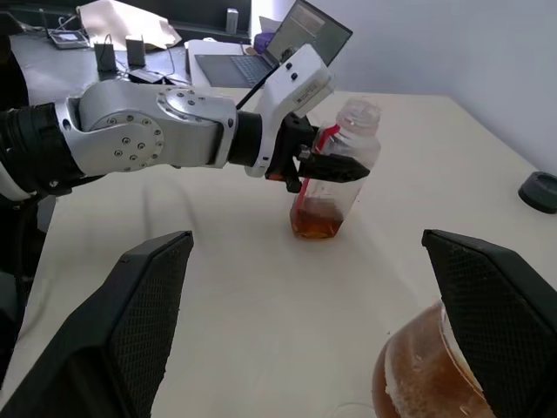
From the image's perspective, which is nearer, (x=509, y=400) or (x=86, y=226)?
(x=509, y=400)

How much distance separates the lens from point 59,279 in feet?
1.044

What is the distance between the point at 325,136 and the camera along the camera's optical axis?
0.330 meters

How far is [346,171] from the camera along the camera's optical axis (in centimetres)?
35.5

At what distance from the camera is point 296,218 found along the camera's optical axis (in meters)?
0.410

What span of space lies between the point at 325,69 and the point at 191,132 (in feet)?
0.404

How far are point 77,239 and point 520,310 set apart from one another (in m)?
0.383

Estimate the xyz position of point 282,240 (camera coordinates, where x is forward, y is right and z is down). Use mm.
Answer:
(399, 8, 36)

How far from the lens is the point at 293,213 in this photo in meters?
0.413

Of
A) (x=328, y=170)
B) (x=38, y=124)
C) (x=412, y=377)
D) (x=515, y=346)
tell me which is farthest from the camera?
(x=328, y=170)

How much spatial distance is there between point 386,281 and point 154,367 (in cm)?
35.0

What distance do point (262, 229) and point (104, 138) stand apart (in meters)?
0.203

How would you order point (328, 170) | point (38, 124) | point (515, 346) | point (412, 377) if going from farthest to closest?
point (328, 170), point (38, 124), point (412, 377), point (515, 346)

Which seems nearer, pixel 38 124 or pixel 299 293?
pixel 38 124

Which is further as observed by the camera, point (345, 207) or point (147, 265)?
point (345, 207)

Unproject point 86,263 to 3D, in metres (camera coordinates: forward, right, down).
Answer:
(0.335, -0.185, 0.052)

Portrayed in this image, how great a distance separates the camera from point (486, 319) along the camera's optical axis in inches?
2.92

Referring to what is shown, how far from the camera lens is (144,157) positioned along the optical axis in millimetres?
281

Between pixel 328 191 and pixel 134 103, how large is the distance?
0.696 feet

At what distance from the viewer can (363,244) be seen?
0.419 m

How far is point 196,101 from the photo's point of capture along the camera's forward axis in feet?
0.965

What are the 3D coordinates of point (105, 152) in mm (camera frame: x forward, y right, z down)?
(263, -130, -44)

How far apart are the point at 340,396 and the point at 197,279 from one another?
16.8 centimetres
